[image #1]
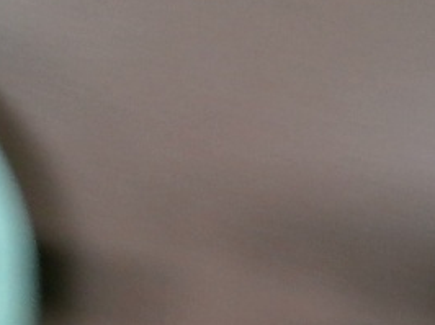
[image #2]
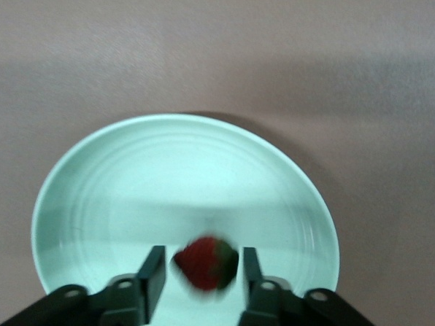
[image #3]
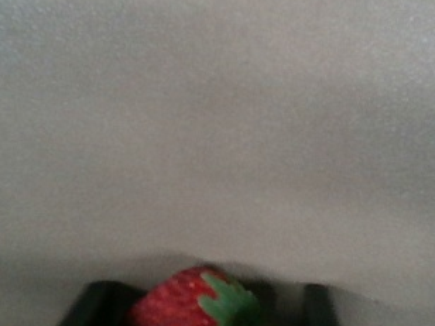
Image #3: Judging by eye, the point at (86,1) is 14 centimeters from the camera.
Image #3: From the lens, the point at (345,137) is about 14 centimeters away.
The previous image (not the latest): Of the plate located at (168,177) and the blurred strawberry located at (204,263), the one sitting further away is the plate.
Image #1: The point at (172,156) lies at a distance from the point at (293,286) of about 7 centimeters.
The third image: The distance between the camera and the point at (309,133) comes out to 14 centimeters.
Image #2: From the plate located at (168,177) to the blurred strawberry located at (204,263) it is 6 centimeters.
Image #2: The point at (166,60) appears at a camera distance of 17 centimeters.
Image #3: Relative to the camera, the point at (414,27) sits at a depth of 13 centimeters.
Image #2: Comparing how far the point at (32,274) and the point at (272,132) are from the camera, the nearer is the point at (272,132).
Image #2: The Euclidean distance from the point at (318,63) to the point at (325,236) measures 10 centimeters.
